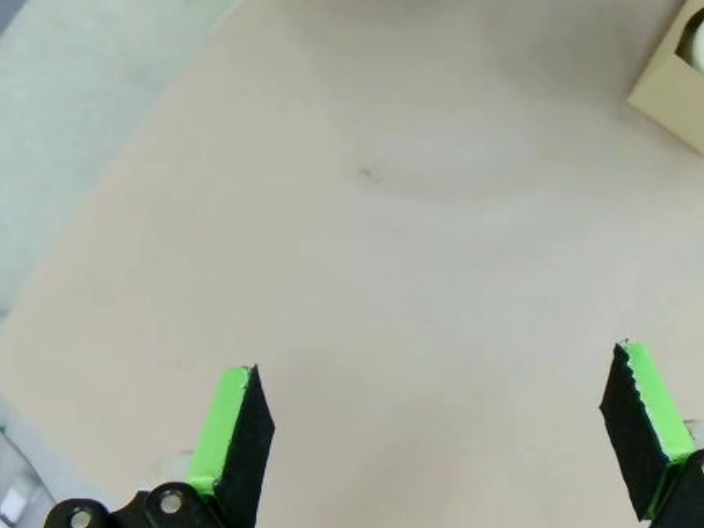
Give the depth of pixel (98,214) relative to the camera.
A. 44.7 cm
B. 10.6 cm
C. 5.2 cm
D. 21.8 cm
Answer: A. 44.7 cm
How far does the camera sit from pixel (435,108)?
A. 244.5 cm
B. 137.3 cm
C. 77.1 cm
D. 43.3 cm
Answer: D. 43.3 cm
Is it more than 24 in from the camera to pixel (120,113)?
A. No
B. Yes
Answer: B. Yes
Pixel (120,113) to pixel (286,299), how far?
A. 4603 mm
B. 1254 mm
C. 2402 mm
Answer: B. 1254 mm
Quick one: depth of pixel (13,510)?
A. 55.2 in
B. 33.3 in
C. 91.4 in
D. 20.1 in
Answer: A. 55.2 in
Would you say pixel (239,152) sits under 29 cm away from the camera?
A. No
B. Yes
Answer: A. No
